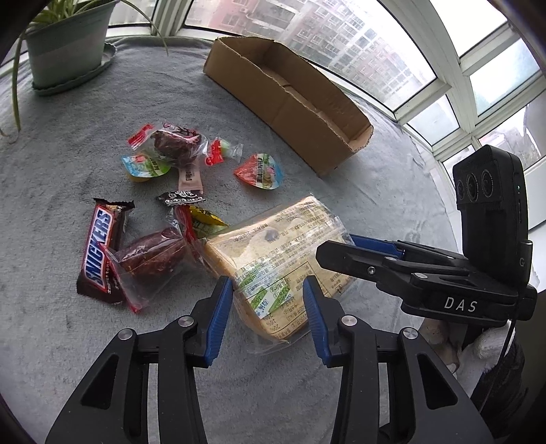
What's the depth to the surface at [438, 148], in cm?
100.1 centimetres
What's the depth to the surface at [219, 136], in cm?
21.5 centimetres
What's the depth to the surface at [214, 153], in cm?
17.9 centimetres
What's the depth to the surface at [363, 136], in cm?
29.3 centimetres
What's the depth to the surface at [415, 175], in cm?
53.7 centimetres
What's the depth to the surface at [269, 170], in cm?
20.4 centimetres
